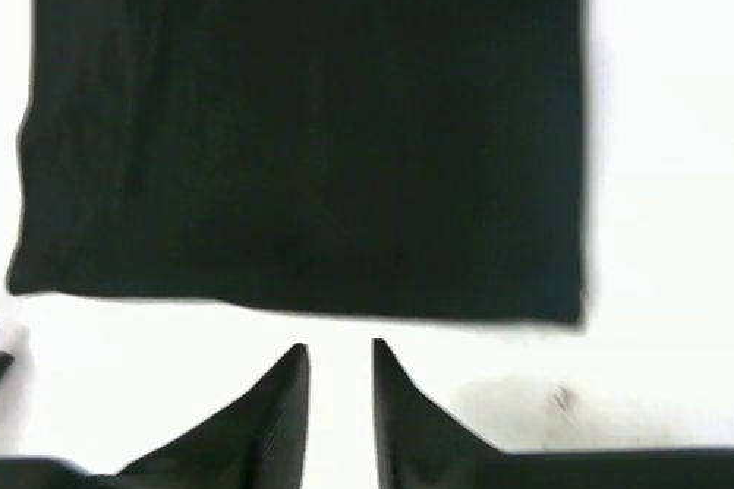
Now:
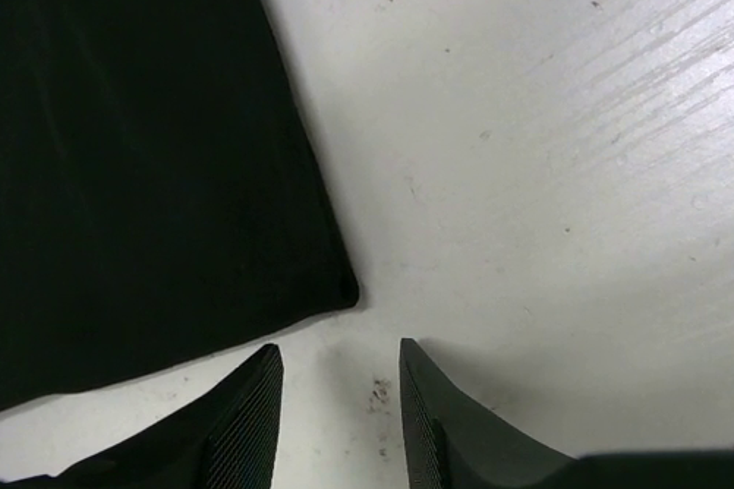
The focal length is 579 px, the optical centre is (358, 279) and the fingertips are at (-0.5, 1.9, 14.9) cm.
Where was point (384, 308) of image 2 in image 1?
[595, 334]
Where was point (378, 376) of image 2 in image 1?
[565, 385]
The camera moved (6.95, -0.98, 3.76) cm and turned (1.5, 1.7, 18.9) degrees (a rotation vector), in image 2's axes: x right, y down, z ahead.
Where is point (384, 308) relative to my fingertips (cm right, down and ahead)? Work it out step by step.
Match in image 1: (595, 334)
Lens distortion: small
Corrected for the turn = (595, 334) rotated by (-1.5, -1.7, -18.9) degrees = (583, 272)
Disparity in x = 583 - 384 = 199 px
Pixels from centre = 583 - 358 = 225 px
Depth = (focal length × move right - pixels from centre × move ahead) / disparity = (579 × 6.95 - 225 × 3.76) / 199 = (4024.05 - 846) / 199 = 3178.05 / 199 = 16.0 cm
Right of the camera = (x - centre x) × depth / focal length = (384 - 358) × 16.0 / 579 = 0.7 cm
Down from the camera = (y - centre y) × depth / focal length = (308 - 279) × 16.0 / 579 = 0.8 cm
From the fingertips = (right, down, depth) - fingertips = (0.7, 0.8, 16.0) - (-0.5, 1.9, 14.9) = (1.2, -1.1, 1.1) cm
Between the fingers? maybe
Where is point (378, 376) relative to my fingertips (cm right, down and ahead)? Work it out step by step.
Match in image 1: (565, 385)
Lens distortion: small
Corrected for the turn = (565, 385) rotated by (-1.5, -1.7, -18.9) degrees = (572, 330)
Disparity in x = 572 - 378 = 194 px
Pixels from centre = 572 - 358 = 214 px
Depth = (focal length × move right - pixels from centre × move ahead) / disparity = (579 × 6.95 - 214 × 3.76) / 194 = (4024.05 - 804.64) / 194 = 3219.41 / 194 = 16.6 cm
Right of the camera = (x - centre x) × depth / focal length = (378 - 358) × 16.6 / 579 = 0.6 cm
Down from the camera = (y - centre y) × depth / focal length = (376 - 279) × 16.6 / 579 = 2.8 cm
From the fingertips = (right, down, depth) - fingertips = (0.6, 2.8, 16.6) - (-0.5, 1.9, 14.9) = (1.1, 0.9, 1.7) cm
Between the fingers? no
